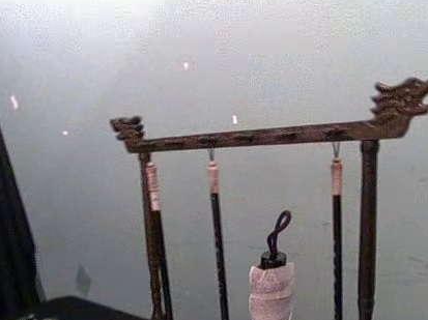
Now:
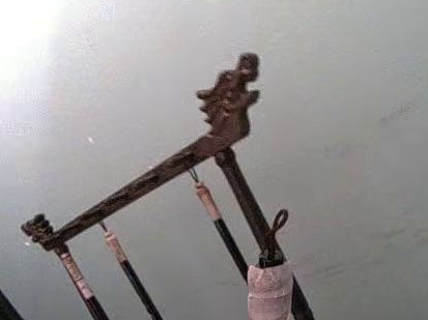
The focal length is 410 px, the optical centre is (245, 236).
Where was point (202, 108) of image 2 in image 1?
[375, 98]
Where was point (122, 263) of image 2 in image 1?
[213, 194]
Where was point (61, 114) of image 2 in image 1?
[168, 30]
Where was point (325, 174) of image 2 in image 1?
[399, 192]
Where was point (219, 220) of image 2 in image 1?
[338, 196]
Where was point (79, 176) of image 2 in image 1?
[156, 93]
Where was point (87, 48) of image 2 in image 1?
out of view
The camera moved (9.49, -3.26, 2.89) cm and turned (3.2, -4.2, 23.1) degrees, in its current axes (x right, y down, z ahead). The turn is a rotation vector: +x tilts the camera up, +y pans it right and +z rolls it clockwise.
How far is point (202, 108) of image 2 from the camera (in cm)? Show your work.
Match in image 1: (375, 98)
Lens distortion: small
Without the rotation = (375, 98) rotated by (-3.2, 4.2, -23.1) degrees = (344, 74)
Disparity in x = 344 − 202 = 142 px
Pixels from centre = 344 − 245 = 99 px
Depth = (focal length × move right − pixels from centre × move ahead) ÷ disparity = (410 × 9.49 − 99 × 2.89) ÷ 142 = (3890.9 − 286.11) ÷ 142 = 3604.79 ÷ 142 = 25.4 cm
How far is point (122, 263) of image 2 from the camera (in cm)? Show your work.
Match in image 1: (213, 194)
Lens distortion: small
Without the rotation = (213, 194) rotated by (-3.2, 4.2, -23.1) degrees = (233, 226)
Disparity in x = 233 − 122 = 111 px
Pixels from centre = 233 − 245 = -12 px
Depth = (focal length × move right − pixels from centre × move ahead) ÷ disparity = (410 × 9.49 − (-12) × 2.89) ÷ 111 = (3890.9 − (-34.68)) ÷ 111 = 3925.58 ÷ 111 = 35.4 cm
